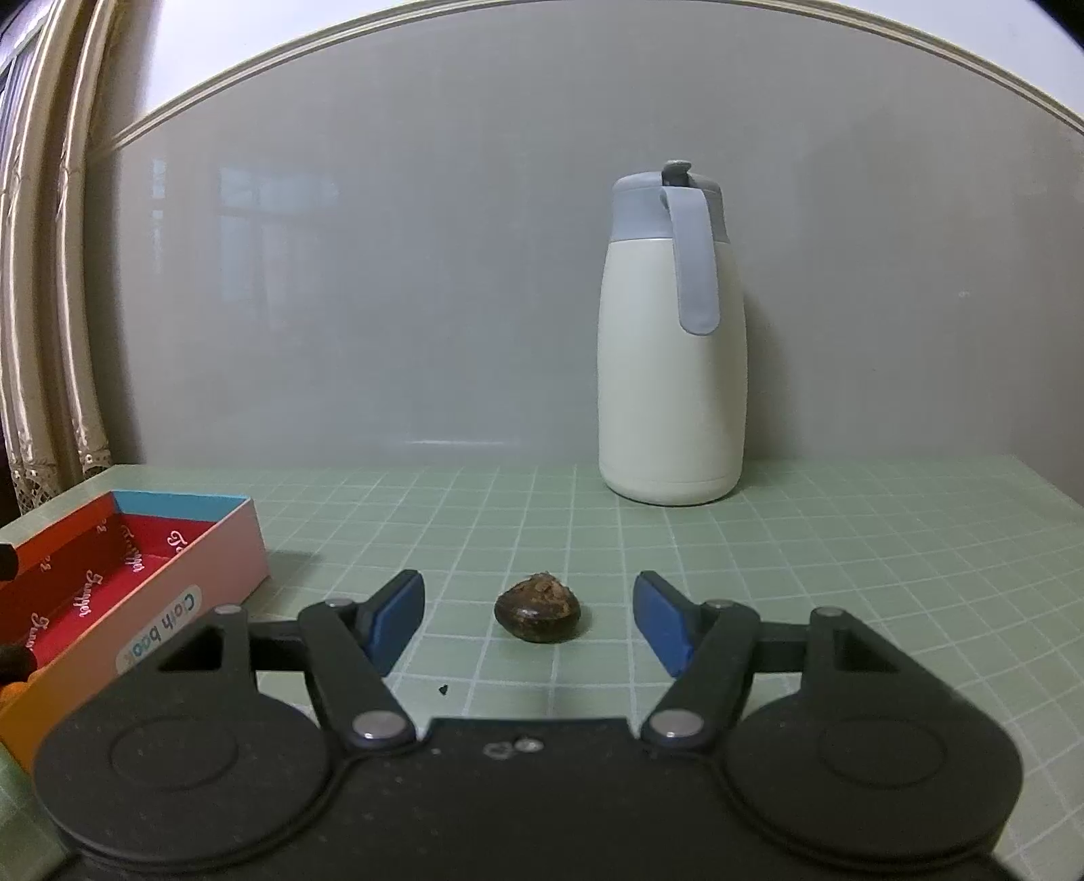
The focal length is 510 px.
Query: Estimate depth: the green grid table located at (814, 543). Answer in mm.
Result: 316 mm
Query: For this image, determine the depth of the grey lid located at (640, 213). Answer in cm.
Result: 33.9 cm
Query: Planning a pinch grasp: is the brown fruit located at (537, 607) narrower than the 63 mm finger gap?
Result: Yes
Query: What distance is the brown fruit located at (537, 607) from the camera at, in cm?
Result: 24.2 cm
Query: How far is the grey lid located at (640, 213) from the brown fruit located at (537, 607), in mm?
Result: 287 mm
